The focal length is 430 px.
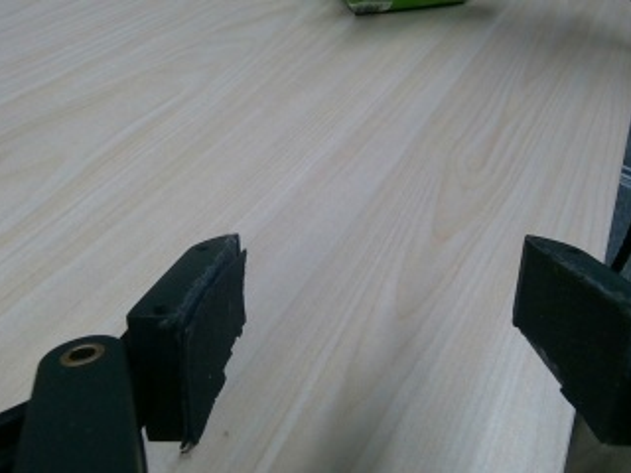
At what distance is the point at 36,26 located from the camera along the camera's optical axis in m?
0.272

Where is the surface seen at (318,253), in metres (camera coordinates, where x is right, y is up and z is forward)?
(0.002, -0.007, 0.179)

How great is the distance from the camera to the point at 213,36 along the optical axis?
27.8cm

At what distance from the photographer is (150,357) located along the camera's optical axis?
70mm

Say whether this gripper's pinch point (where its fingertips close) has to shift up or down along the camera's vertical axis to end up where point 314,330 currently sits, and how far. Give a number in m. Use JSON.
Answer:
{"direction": "down", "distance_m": 0.027}

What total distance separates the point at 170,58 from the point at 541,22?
27.7 centimetres

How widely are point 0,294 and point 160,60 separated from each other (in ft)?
0.524

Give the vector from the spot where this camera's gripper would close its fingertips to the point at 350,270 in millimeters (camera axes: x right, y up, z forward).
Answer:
(-3, -7, 62)

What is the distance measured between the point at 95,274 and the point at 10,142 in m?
0.093

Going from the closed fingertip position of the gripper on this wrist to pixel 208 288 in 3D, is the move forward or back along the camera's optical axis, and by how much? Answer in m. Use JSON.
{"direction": "back", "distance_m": 0.033}

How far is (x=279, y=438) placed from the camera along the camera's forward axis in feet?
0.444

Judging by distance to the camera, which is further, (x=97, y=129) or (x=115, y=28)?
(x=115, y=28)

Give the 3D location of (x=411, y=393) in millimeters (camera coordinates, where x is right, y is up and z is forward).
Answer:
(33, -54, 145)

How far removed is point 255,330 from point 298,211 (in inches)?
2.32

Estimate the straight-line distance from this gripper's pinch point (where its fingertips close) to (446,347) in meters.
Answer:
0.063

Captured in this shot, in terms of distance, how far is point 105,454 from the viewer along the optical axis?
5.1cm

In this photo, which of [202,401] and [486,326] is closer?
[202,401]

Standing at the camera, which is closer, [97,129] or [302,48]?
[97,129]

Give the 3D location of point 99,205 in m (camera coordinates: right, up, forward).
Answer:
(-0.092, 0.013, 0.189)

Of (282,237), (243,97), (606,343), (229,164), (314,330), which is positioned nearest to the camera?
(606,343)

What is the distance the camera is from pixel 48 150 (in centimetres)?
20.8

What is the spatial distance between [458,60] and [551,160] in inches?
3.95

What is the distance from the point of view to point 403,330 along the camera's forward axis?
159mm

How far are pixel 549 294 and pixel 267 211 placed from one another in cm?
12.9

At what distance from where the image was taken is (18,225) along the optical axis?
181mm

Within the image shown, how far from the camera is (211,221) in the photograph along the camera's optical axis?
7.36 inches

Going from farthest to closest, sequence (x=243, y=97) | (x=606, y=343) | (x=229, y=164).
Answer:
(x=243, y=97)
(x=229, y=164)
(x=606, y=343)
